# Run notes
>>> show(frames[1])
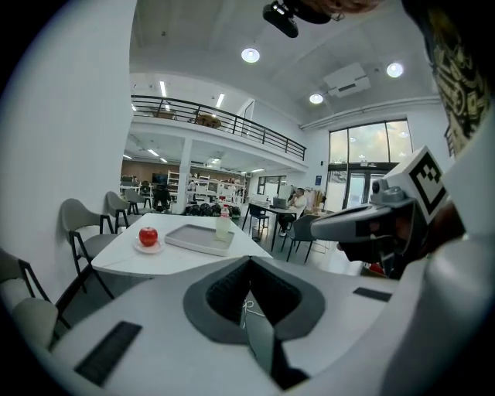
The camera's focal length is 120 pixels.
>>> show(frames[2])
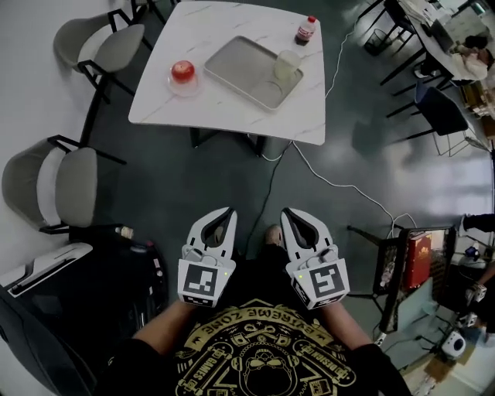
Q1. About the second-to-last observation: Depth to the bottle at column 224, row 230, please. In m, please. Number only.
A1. 0.58

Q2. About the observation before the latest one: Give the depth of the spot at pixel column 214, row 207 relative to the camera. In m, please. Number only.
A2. 3.49

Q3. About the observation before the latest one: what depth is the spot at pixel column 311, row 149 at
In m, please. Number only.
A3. 4.84

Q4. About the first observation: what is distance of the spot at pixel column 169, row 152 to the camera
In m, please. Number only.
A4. 4.82

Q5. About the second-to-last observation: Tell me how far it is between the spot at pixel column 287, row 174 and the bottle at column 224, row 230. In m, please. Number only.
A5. 5.97

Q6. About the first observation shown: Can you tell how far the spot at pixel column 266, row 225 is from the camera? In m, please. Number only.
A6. 3.23

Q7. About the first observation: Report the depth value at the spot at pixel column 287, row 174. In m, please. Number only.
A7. 5.92

